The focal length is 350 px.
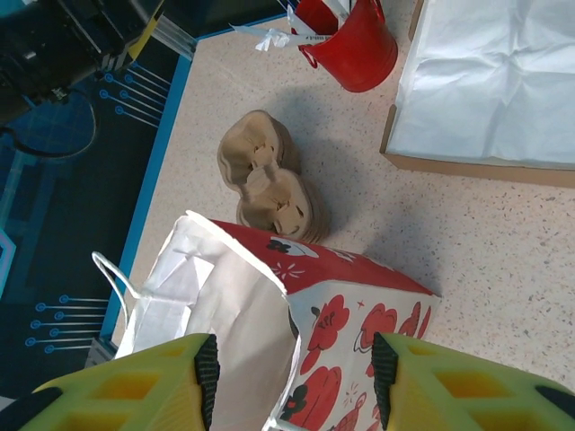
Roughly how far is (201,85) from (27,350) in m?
0.659

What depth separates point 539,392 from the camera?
0.060 meters

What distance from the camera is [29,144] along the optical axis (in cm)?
66.1

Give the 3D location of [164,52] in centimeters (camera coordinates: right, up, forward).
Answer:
(-29.5, 39.7, 83.2)

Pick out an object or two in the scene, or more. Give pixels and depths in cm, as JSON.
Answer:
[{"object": "paper bag", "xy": [359, 333], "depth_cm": 25.3}]

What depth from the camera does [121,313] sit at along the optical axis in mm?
763

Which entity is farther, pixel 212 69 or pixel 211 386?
pixel 212 69

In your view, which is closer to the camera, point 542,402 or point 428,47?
point 542,402

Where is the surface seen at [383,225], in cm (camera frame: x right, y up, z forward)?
(11.6, -0.8, 43.3)

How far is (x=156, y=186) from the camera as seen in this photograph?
78.0cm

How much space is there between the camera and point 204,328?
0.988ft

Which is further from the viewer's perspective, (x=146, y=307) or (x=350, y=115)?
(x=350, y=115)

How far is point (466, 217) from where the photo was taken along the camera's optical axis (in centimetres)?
37.6

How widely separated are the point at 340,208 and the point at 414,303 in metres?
0.186

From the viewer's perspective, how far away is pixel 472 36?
0.367m

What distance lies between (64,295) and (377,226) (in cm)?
69.1

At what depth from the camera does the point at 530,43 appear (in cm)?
33.2

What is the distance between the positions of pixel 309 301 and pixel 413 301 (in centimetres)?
15.9
